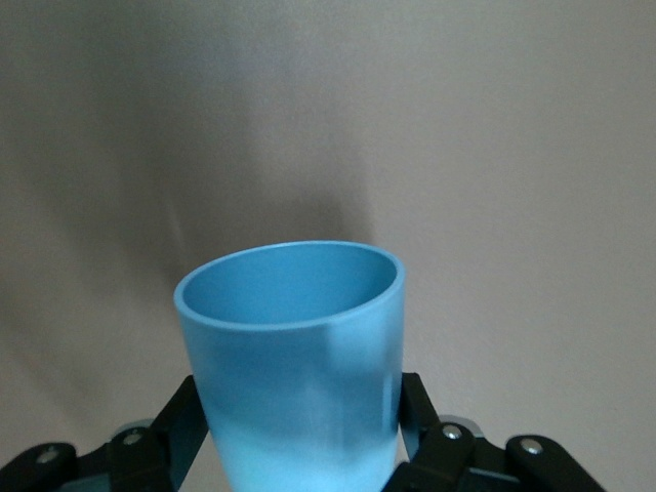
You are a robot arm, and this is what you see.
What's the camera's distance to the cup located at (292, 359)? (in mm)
115 mm.
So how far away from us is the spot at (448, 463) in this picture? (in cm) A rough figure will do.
It's 10 cm away.
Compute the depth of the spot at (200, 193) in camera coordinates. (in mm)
Depth: 192 mm.
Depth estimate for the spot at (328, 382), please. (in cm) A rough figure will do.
Somewhere near 12 cm.
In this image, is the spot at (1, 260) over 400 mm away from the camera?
no
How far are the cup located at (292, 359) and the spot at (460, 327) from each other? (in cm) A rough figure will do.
~13 cm
